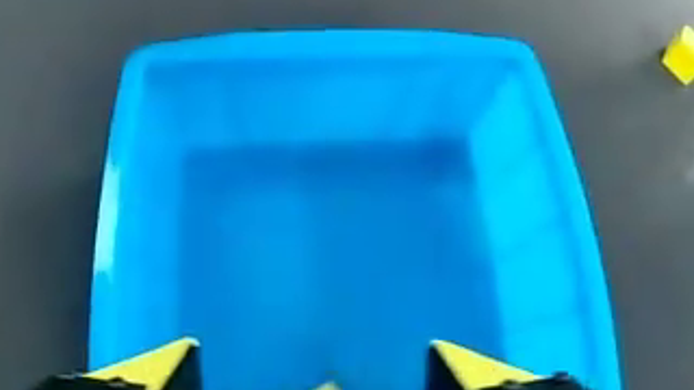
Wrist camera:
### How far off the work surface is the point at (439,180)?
0 millimeters

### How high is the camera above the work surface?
202 millimeters

